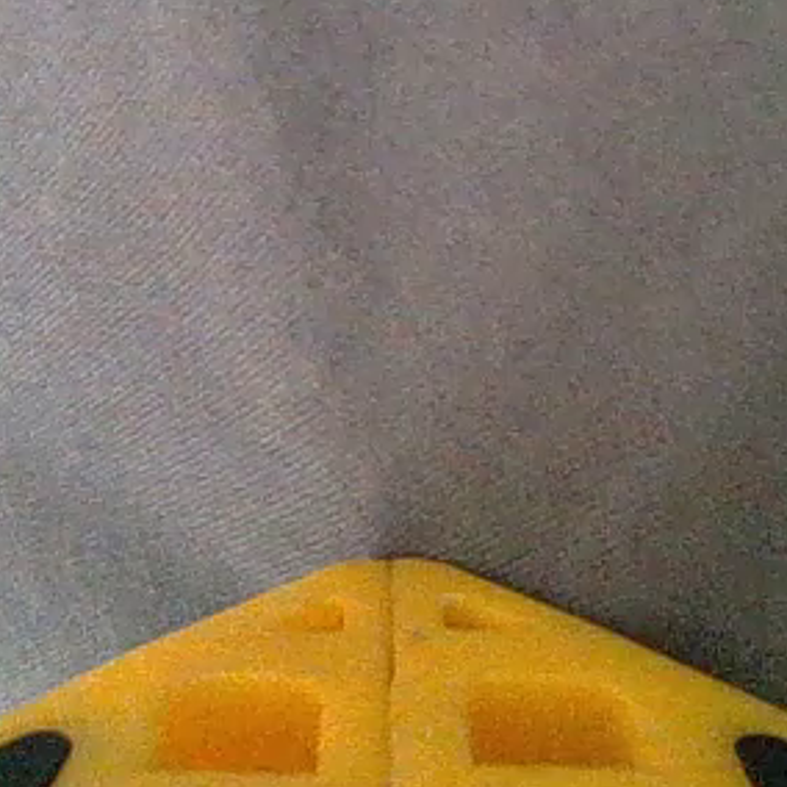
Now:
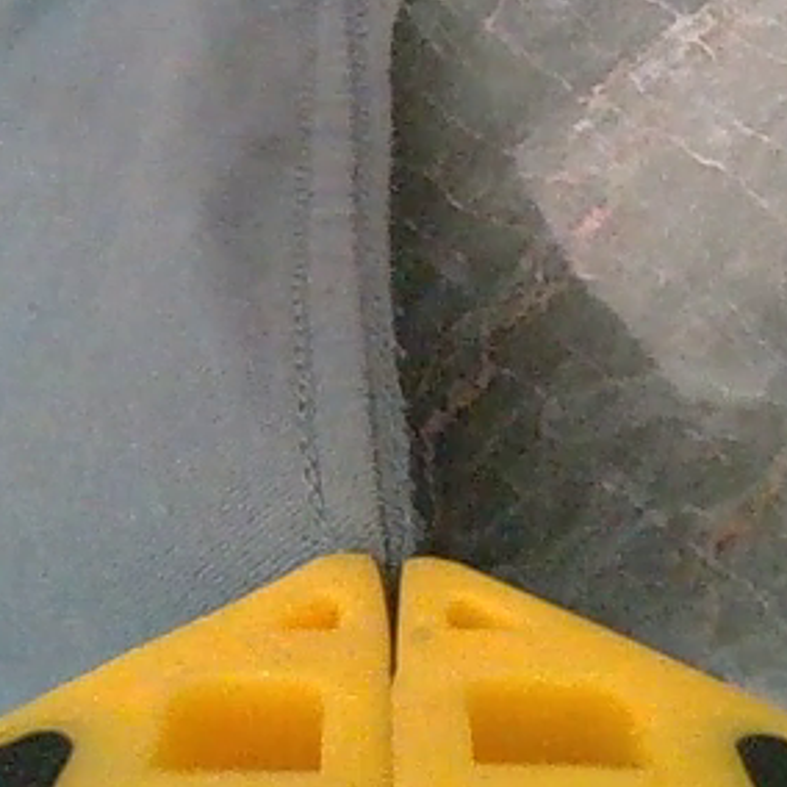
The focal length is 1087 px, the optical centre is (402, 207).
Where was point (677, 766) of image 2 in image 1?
on the gripper
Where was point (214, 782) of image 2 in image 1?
on the gripper
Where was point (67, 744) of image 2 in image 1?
on the gripper
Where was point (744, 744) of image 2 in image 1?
on the gripper
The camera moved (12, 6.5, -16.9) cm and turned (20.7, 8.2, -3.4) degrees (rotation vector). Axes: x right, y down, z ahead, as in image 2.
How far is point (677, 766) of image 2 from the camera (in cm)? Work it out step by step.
Same point in image 1: it moves with the camera, so can't triangulate
Estimated depth ≈ 6.3 cm
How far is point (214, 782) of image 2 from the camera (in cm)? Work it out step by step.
Same point in image 1: it moves with the camera, so can't triangulate
Estimated depth ≈ 5.9 cm
